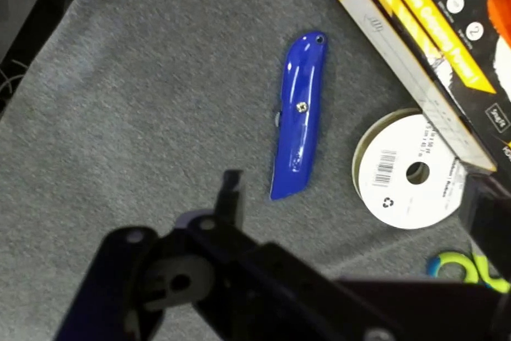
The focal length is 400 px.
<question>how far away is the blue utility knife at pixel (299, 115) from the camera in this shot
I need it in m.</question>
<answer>0.32m.</answer>
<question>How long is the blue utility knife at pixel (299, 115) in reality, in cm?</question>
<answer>13cm.</answer>
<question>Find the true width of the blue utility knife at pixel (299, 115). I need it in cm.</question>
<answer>3cm.</answer>
